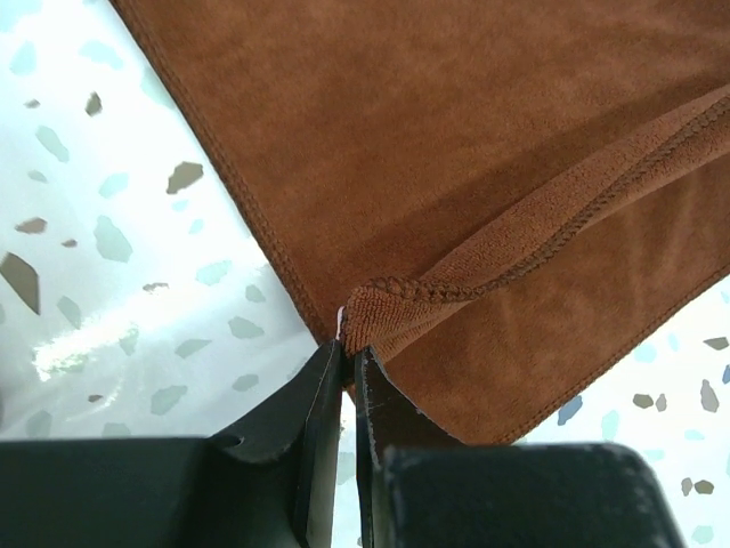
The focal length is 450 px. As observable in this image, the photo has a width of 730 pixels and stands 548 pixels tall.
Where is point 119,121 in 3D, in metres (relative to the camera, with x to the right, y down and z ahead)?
(-0.111, -0.068, 0.193)

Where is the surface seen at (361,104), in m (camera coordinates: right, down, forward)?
(-0.005, -0.083, 0.213)

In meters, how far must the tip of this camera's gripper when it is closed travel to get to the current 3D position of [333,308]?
0.061

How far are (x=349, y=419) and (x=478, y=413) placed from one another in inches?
6.15

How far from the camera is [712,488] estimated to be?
10.15 inches

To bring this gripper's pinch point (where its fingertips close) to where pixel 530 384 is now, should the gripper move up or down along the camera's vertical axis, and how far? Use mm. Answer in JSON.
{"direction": "down", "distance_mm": 31}

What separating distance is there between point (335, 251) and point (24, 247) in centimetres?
13.1

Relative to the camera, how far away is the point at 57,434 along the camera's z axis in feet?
0.607

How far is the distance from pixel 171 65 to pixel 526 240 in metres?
0.172

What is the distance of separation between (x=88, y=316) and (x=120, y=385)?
0.032m

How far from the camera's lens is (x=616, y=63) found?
9.51 inches

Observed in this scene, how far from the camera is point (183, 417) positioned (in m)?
0.196

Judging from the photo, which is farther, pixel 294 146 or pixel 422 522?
pixel 294 146

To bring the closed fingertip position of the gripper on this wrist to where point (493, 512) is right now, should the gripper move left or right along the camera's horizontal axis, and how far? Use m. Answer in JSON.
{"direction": "right", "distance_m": 0.016}

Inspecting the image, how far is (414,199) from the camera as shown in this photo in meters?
0.217

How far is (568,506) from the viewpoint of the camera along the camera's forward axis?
31 mm

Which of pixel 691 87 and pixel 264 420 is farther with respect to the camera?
pixel 691 87

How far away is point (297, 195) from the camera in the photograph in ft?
0.675

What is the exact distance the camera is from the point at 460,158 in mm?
223

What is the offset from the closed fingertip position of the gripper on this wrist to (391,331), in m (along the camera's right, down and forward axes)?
(0.015, -0.006, 0.002)

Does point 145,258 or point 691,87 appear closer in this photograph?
point 145,258

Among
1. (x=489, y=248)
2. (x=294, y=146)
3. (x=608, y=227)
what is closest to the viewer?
(x=489, y=248)

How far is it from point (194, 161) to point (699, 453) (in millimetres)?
318

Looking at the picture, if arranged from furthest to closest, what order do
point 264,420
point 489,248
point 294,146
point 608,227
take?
point 608,227
point 294,146
point 489,248
point 264,420

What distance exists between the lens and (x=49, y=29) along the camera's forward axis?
188 millimetres

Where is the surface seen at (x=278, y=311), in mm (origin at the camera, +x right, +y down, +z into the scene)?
(-43, 15, 206)

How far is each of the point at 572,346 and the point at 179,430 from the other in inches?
7.81
